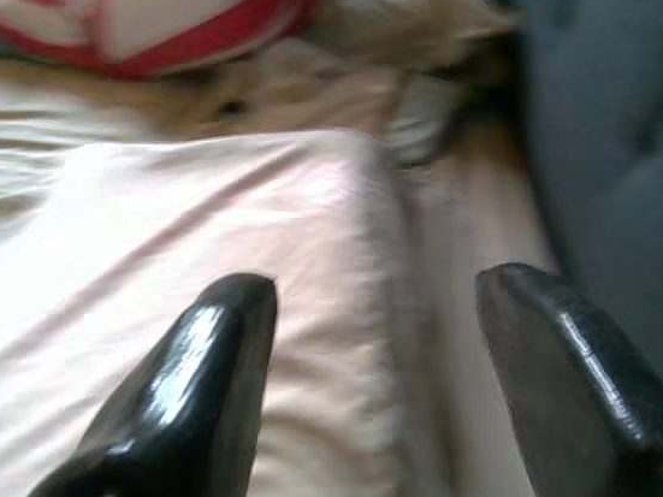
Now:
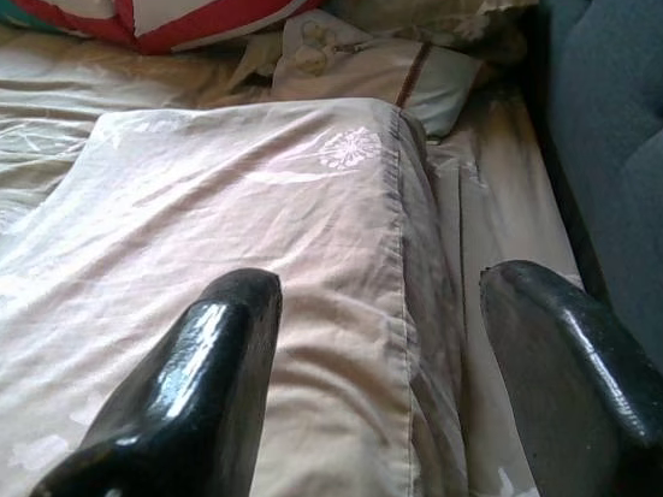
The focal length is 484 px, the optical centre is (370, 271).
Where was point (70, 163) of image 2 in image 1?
[37, 198]
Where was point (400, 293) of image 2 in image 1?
[381, 342]
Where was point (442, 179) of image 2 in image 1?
[423, 211]
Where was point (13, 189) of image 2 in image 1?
out of view
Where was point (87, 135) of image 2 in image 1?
[56, 167]
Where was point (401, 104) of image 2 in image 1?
[379, 131]
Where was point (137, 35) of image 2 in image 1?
[109, 63]
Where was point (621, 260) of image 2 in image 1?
[608, 295]
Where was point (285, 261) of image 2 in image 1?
hidden
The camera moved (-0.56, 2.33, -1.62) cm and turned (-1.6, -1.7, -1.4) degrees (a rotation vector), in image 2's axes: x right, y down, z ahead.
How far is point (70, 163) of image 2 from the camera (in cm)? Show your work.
In image 1: (37, 198)
Lens distortion: small
With the camera's turn undone = (37, 198) rotated by (1.6, 1.7, 1.4) degrees = (58, 178)
Disparity in y = 178 - 163 = 15 px
Pixels from centre = 178 - 271 = -93 px
Depth = (focal length * move down - pixels from centre * move ahead) / disparity = (484 * 2.33 - (-93) * (-1.62)) / 15 = (1127.72 - 150.66) / 15 = 977.06 / 15 = 65.1 cm
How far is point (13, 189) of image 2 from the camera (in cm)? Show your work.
In image 1: out of view, so can't triangulate
Depth by eye ≈ 61.3 cm
